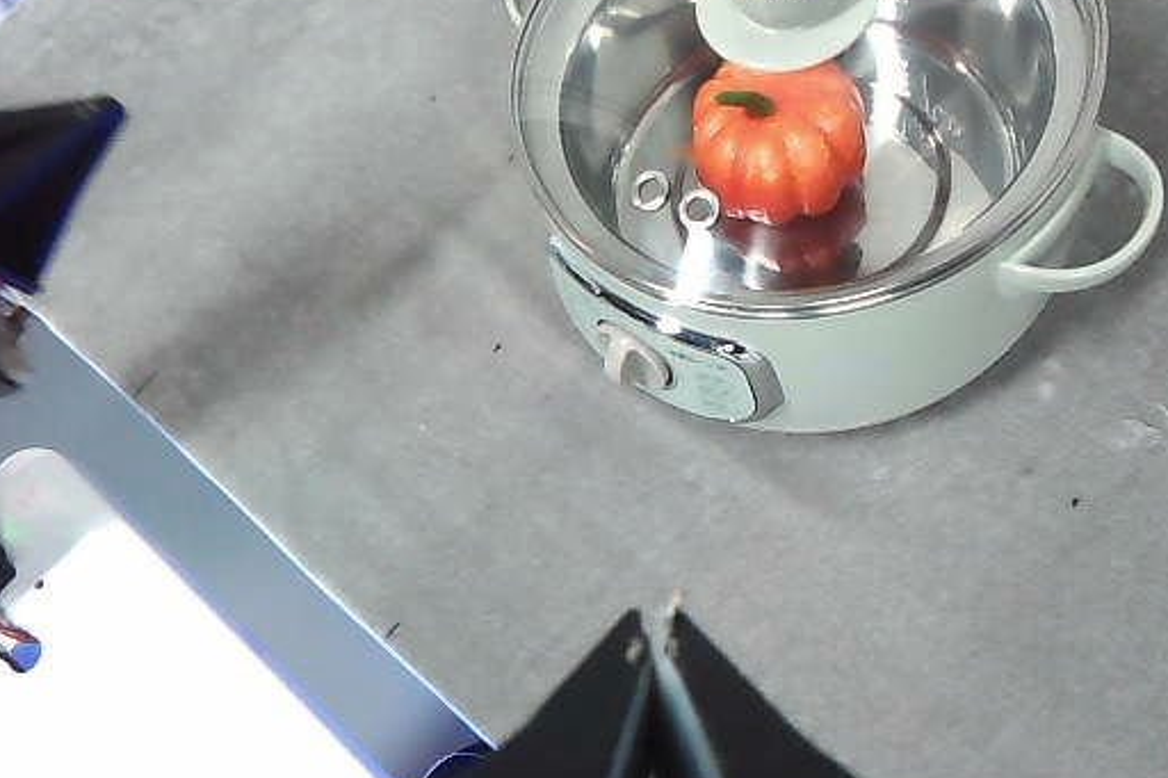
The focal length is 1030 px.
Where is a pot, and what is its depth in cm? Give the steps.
Pixel: (822, 327)
Opposite edges: (546, 211), (1106, 71)
Apparent size = √((1106 - 546)² + (211 - 71)²) = 577 px
True size ≈ 22.4 cm
Distance = focal length · true size / apparent size = 1030 · 22.4 / 577 = 40.0 cm
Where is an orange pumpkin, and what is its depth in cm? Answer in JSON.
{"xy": [779, 140], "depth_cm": 44.5}
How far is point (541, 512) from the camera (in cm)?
52.0
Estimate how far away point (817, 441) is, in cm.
50.6
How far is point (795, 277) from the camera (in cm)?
48.6
